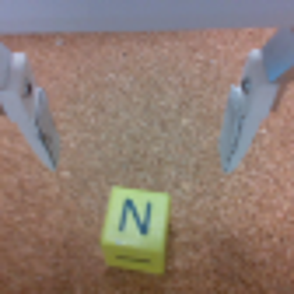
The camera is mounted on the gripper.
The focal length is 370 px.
The estimated length of the yellow block is 5cm.
Measured across, the yellow block comes to 3cm.
